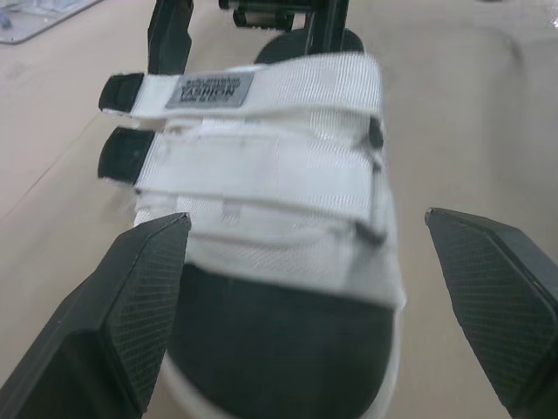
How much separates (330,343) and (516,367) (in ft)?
0.15

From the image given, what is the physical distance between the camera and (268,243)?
110 millimetres

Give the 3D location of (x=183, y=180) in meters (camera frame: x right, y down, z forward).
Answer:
(-0.037, -0.010, 0.129)

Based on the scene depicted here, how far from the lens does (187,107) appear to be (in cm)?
14.3

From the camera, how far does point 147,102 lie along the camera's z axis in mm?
155

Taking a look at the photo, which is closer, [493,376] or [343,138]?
[493,376]

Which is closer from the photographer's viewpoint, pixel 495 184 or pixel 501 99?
pixel 495 184

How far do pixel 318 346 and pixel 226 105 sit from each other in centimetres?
9.4

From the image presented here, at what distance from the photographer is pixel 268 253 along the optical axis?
0.362ft

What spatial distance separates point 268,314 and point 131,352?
4.9 cm

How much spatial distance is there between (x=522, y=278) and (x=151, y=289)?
0.07m

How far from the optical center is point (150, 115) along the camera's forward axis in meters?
0.15

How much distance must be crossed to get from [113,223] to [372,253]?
0.15 metres

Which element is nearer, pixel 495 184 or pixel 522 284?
pixel 522 284

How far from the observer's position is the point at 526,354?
63 millimetres

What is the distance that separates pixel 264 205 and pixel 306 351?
0.151 feet

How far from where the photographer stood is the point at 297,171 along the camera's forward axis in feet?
0.37

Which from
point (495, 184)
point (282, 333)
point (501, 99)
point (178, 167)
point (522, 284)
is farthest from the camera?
point (501, 99)

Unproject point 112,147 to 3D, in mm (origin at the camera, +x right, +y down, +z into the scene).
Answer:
(-74, -26, 149)

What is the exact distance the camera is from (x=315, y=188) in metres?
0.11

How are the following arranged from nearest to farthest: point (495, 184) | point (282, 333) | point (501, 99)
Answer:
point (282, 333)
point (495, 184)
point (501, 99)

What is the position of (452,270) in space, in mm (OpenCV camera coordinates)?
(44, 16, 88)

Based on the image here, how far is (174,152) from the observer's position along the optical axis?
13.7cm
